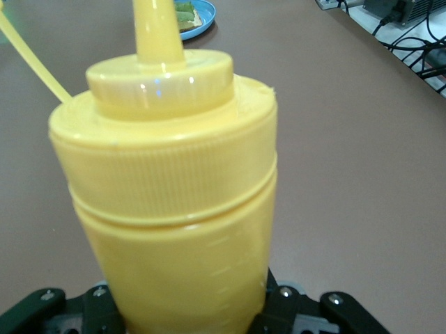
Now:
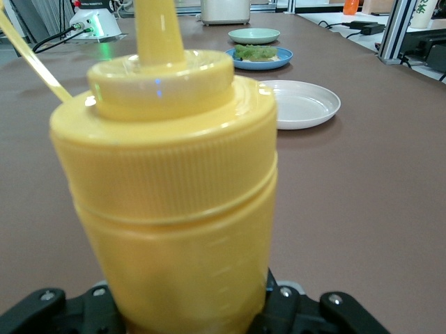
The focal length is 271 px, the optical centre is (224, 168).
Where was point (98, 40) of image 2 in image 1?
out of view
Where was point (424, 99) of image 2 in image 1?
[350, 72]
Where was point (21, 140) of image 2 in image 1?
out of view
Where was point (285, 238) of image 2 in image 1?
hidden
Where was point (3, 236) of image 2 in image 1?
out of view
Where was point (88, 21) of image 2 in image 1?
out of view
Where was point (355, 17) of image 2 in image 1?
out of view
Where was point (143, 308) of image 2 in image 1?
on the gripper
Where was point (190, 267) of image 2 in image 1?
moved
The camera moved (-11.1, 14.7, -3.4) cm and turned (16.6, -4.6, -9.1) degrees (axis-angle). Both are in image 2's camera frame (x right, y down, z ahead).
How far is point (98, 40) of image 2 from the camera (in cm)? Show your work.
In image 1: out of view, so can't triangulate
Depth: about 110.6 cm
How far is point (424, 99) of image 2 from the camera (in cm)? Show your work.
In image 1: (350, 72)
Lens distortion: small
With the camera's turn undone = (350, 72) rotated by (-16.6, 4.6, 9.1) degrees = (378, 174)
Parallax in y = 174 - 99 = 75 px
Pixels from centre = 174 - 168 = 6 px
Depth = (focal length * move down - pixels from centre * move ahead) / parallax = (271 * 14.7 - 6 * (-3.4)) / 75 = (3983.7 - (-20.4)) / 75 = 4004.1 / 75 = 53.4 cm
